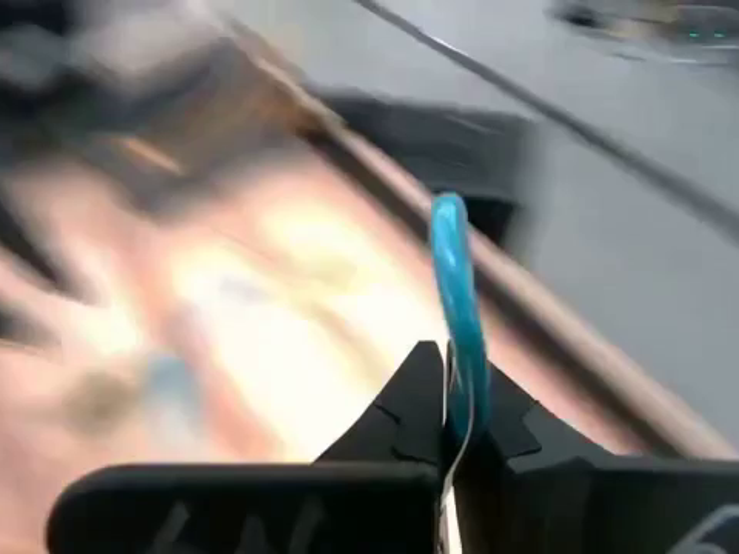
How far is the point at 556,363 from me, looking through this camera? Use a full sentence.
Along the camera's viewing axis, the point at 556,363 is 37.1 centimeters out.
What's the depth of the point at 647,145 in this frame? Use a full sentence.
Seen from the camera, the point at 647,145 lies at a depth of 176.8 centimeters.
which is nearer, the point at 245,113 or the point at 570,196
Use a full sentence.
Of the two, the point at 245,113 and the point at 570,196, the one nearest the camera is the point at 245,113.
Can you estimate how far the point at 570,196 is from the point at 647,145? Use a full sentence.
The point at 570,196 lies at a distance from the point at 647,145 of about 42.4 centimeters.
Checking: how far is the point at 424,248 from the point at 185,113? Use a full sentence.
The 3D distance between the point at 424,248 and the point at 185,113 comes to 30.6 centimeters.
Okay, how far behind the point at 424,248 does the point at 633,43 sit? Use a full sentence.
Subtracting the depth of the point at 424,248 from that of the point at 633,43 gives 173.4 centimeters.
